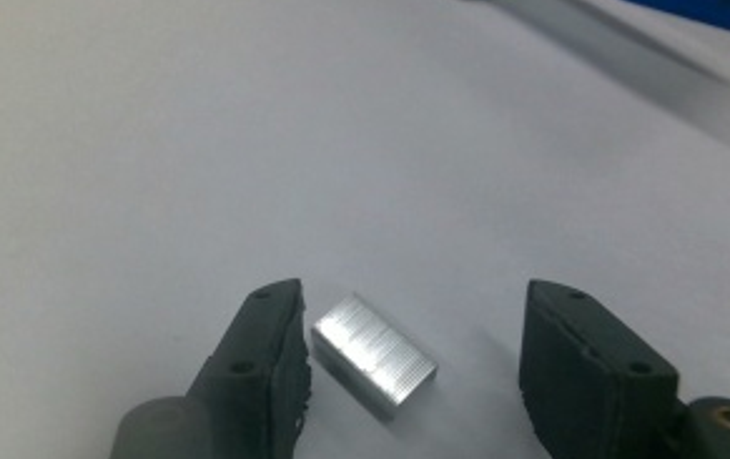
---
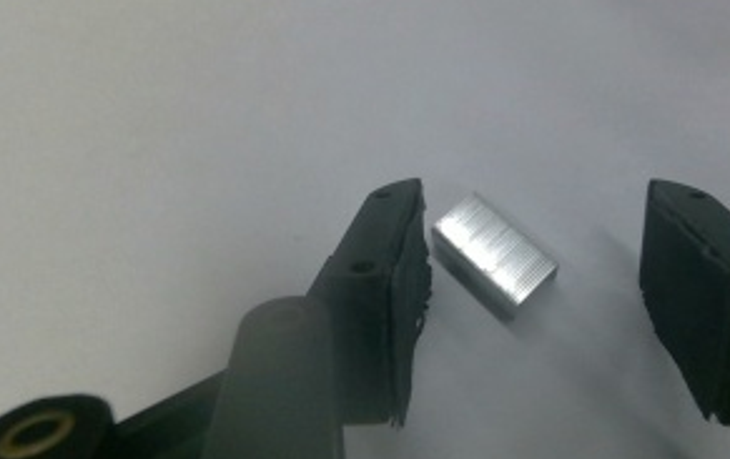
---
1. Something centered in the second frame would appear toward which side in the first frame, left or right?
left
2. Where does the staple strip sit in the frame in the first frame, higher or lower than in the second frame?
lower
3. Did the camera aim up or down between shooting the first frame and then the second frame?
down
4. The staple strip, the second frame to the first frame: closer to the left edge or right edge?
left edge
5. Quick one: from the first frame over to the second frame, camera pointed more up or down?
down
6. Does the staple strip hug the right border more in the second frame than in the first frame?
yes
